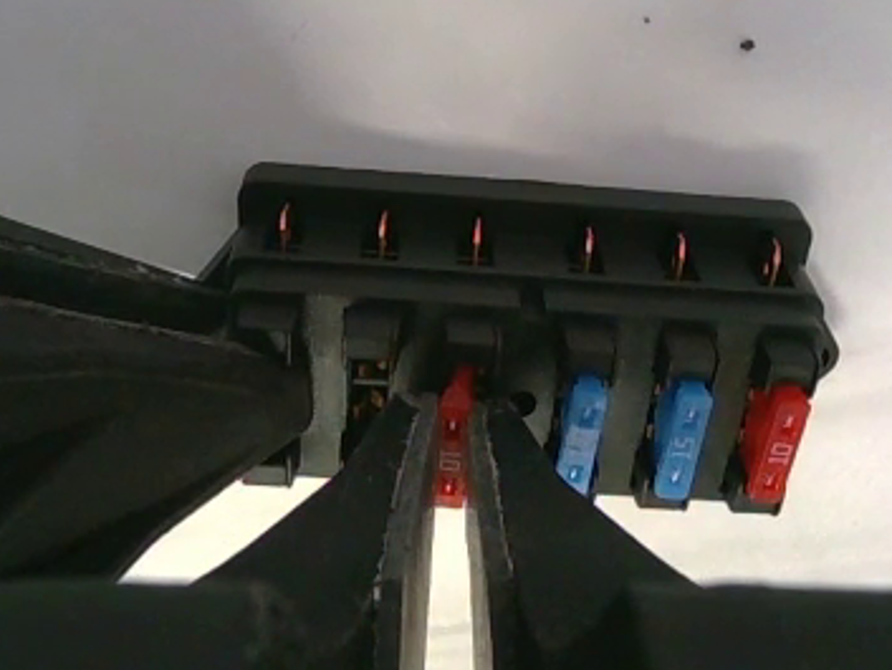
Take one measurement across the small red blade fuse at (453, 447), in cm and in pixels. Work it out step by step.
Physical size ≈ 2.1 cm
Edges: (450, 506), (458, 370)
Size in the image = sqrt((458 - 450)^2 + (506 - 370)^2) = 136 px
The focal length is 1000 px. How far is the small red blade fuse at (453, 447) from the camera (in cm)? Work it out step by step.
Depth = focal length * physical size / size in the image = 1000 * 2.1 / 136 = 15.4 cm
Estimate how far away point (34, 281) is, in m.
0.14
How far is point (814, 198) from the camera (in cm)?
16.8
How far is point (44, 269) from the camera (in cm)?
13.8
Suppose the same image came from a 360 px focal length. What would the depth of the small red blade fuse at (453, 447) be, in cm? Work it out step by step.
Depth = focal length * physical size / size in the image = 360 * 2.1 / 136 = 5.6 cm
